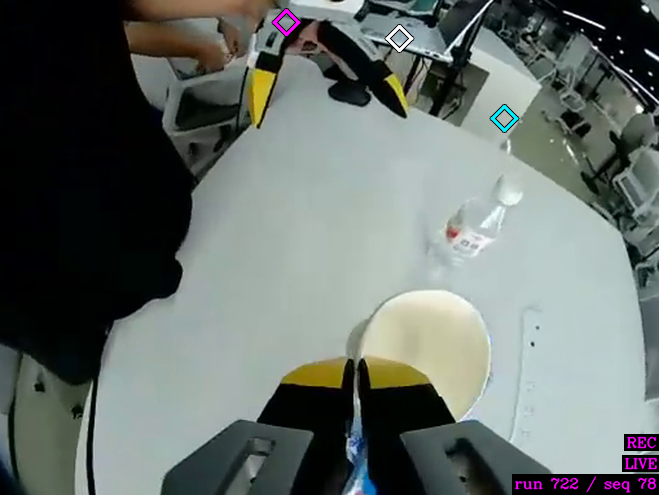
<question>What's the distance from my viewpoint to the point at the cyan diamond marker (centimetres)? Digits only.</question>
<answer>169.5</answer>
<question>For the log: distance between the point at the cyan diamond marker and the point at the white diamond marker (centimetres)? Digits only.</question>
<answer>172.5</answer>
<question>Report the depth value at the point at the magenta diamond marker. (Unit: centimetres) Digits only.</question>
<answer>20.3</answer>
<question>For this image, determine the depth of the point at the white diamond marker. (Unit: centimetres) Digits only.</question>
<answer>56.3</answer>
